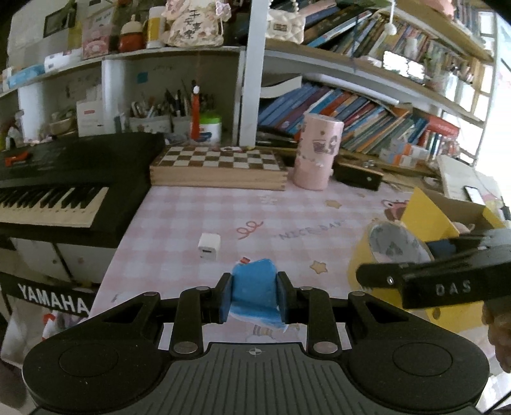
Query: Which would take less wrapping paper to cover completely, the pink cylindrical container @ [322, 132] or the small white cube @ [210, 241]?
[a] the small white cube [b] the pink cylindrical container
Result: [a] the small white cube
Query: If a slot were cut just big enough for the small white cube @ [210, 241] to pass through lying flat, could the chessboard @ [179, 166] also pass through it?
[a] yes [b] no
Result: [b] no
